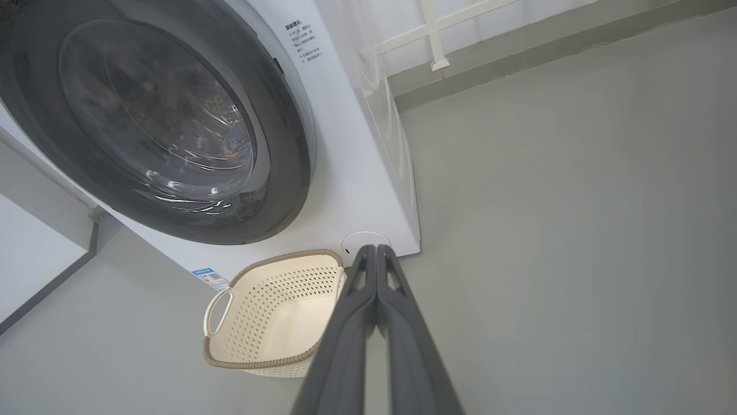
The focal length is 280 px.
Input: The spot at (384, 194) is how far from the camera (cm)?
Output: 52.4 cm
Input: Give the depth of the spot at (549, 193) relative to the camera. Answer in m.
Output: 0.646 m
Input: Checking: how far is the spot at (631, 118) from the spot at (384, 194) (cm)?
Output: 70.7 cm
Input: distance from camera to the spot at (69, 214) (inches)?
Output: 62.7 in
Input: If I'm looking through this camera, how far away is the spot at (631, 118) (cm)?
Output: 69.8 cm
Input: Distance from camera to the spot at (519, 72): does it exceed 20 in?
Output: yes
